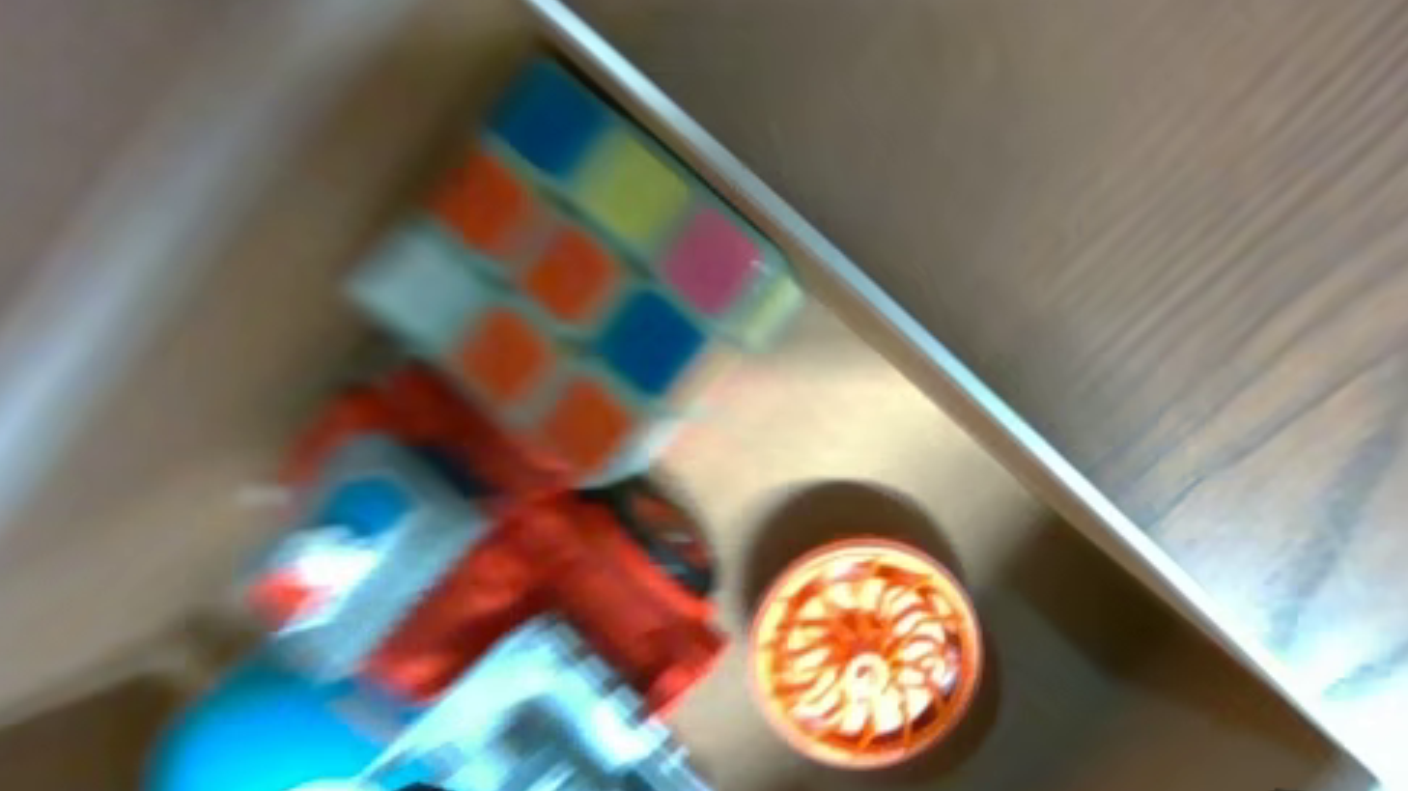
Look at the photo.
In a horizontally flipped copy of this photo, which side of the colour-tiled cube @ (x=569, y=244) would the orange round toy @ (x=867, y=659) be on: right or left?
Left

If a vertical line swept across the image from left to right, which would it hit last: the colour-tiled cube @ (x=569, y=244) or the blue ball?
The colour-tiled cube

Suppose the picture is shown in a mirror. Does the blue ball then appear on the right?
Yes

